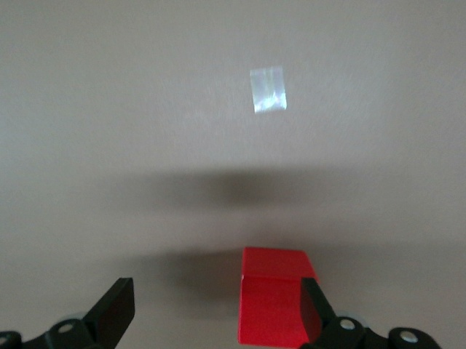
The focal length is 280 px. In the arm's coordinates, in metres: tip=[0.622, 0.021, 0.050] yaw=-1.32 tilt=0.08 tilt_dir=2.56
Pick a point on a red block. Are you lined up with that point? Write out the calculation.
Red block: at (273, 305)
Going straight down, the gripper lands at: (226, 246)
Gap right in the image ≈ 0.033 m
Gap up in the image ≈ -0.020 m
Image right, in the arm's axes = (cos(yaw), sin(yaw)) = (cos(-1.32), sin(-1.32)) = (0.248, -0.969)
Image up, in the arm's axes = (-sin(yaw), cos(yaw)) = (0.969, 0.248)
Move = gap right × image right + gap up × image up = 0.033 × (0.248, -0.969) + (-0.020) × (0.969, 0.248) = (-0.011, -0.037) m
Target = tip + move = (0.622, 0.021) + (-0.011, -0.037) = (0.611, -0.016) m
Distance to move = √((-0.011)² + (-0.037)²) = 0.039 m
Lined up (within 0.02 m)? 0.039 ≥ 0.02, so no
